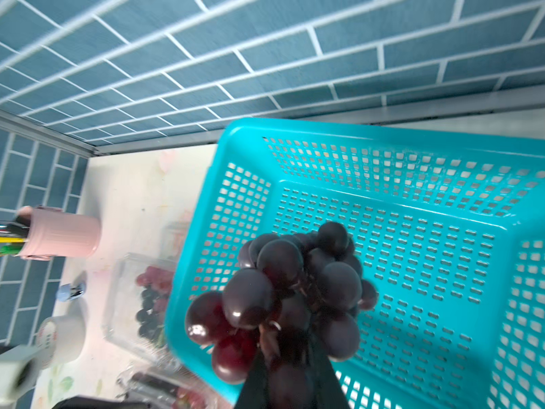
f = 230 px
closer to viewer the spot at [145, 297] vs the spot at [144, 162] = The spot at [145, 297].
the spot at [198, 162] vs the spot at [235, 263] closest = The spot at [235, 263].
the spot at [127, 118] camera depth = 48.4 centimeters.
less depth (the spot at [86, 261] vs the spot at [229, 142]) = The spot at [229, 142].
